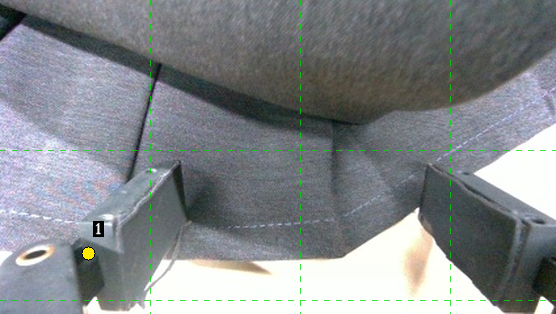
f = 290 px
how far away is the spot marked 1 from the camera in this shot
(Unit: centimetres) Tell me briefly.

Approximately 6.0 centimetres.

